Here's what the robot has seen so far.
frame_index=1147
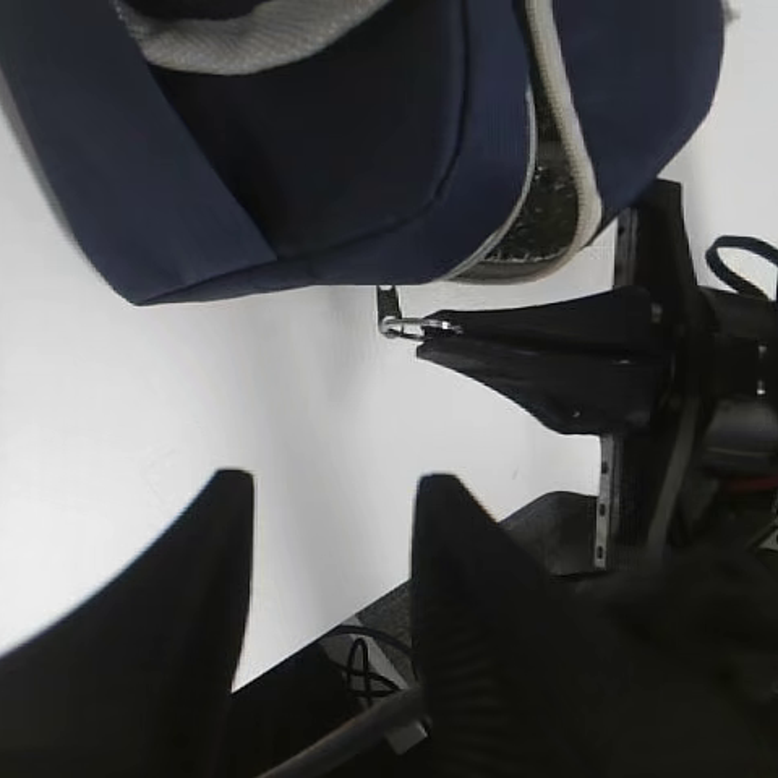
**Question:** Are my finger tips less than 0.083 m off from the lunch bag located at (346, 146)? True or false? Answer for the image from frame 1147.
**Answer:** False.

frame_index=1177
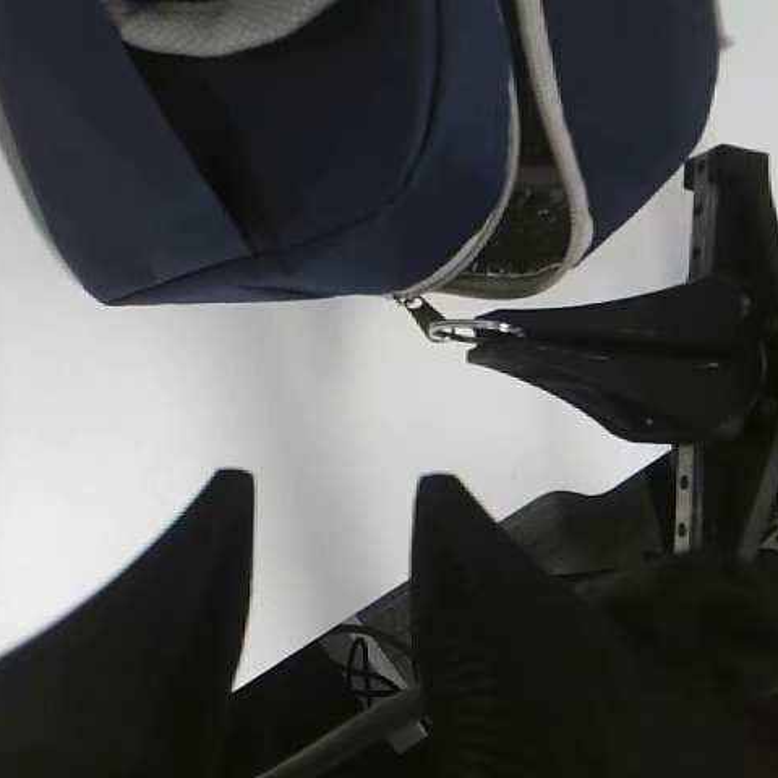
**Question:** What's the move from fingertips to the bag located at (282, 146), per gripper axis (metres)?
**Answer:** Left by 0.015 m, up by 0.051 m, forward by 0.108 m.

